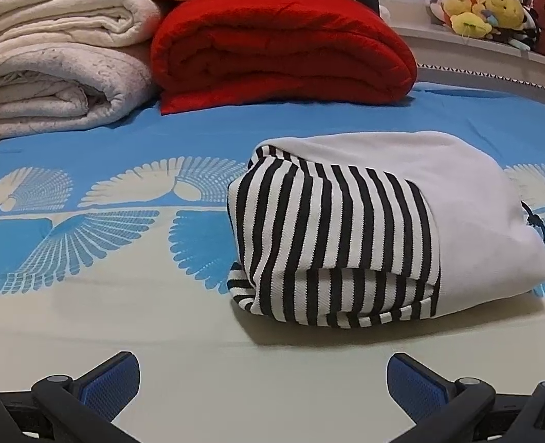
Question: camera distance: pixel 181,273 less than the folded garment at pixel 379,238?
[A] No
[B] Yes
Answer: A

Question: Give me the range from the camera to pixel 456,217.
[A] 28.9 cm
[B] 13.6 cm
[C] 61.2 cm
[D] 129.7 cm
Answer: A

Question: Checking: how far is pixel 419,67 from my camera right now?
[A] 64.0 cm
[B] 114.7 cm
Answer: B

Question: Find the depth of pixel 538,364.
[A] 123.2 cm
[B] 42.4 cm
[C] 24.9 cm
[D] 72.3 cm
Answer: C

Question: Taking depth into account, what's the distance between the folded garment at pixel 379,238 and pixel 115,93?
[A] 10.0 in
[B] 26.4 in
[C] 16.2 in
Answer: B

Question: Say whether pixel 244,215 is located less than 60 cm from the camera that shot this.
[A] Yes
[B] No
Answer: A

